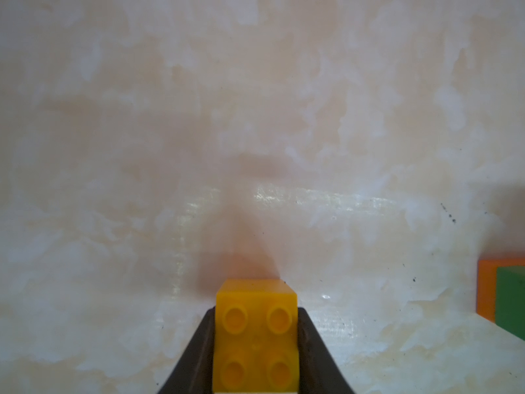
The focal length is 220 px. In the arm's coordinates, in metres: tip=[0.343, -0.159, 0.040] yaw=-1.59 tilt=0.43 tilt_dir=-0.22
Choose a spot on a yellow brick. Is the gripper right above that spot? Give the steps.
Yellow brick: pixel (256, 353)
Going straight down, the gripper lands at: (255, 317)
Error right in the picture ≈ -0.001 m
Error up in the picture ≈ -0.002 m
Picture right, in the arm's axes = (cos(yaw), sin(yaw)) = (cos(-1.59), sin(-1.59)) = (-0.019, -1.000)
Picture up, in the arm's axes = (-sin(yaw), cos(yaw)) = (1.000, -0.019)
Move = error right · picture right + error up · picture up = -0.001 · (-0.019, -1.000) + (-0.002) · (1.000, -0.019) = (-0.002, 0.001) m
Target = tip + move = (0.343, -0.159) + (-0.002, 0.001) = (0.341, -0.158) m
Distance to move = √((-0.002)² + 0.001²) = 0.002 m
Lined up (within 0.02 m)? 0.002 < 0.02, so yes
